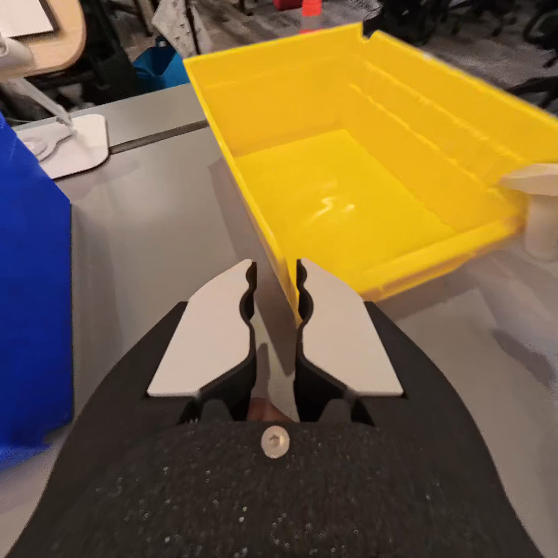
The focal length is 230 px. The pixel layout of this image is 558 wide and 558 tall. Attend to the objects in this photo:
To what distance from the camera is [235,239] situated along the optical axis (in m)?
0.252

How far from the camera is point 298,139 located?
0.338 meters

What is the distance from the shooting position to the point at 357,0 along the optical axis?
2987 millimetres

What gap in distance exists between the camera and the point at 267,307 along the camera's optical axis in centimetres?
21.0

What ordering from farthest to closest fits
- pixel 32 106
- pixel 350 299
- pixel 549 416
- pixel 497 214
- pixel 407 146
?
pixel 32 106
pixel 407 146
pixel 497 214
pixel 549 416
pixel 350 299

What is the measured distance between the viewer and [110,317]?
212 millimetres

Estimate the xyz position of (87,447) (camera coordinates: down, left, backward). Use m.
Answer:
(0.037, 0.042, -0.052)

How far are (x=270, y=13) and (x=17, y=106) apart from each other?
10.024ft

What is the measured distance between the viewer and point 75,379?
0.186m

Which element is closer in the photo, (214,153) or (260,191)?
(260,191)

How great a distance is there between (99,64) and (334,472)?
5.345 ft

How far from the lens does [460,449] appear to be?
0.168 ft

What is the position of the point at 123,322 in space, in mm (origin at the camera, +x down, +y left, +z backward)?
(39, 139, -209)

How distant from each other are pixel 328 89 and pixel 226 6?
4.683 m

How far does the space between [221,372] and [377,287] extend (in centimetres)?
12.8

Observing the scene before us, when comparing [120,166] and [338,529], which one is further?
[120,166]

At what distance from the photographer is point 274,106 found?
0.990 ft
